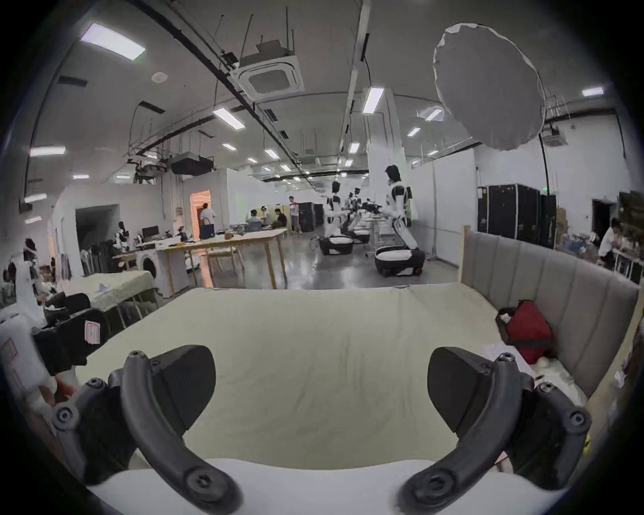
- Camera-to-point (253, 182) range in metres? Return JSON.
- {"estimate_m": 7.67}
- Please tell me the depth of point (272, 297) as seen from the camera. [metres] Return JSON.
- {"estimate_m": 1.13}
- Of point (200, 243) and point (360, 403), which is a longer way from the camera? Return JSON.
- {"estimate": "point (200, 243)"}
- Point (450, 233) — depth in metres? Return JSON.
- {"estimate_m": 2.58}
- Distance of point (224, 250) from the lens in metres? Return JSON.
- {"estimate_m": 3.04}
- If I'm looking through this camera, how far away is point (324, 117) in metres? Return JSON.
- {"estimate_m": 6.22}
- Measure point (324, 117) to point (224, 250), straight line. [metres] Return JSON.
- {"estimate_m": 6.53}
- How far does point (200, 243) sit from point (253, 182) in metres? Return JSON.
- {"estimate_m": 6.80}
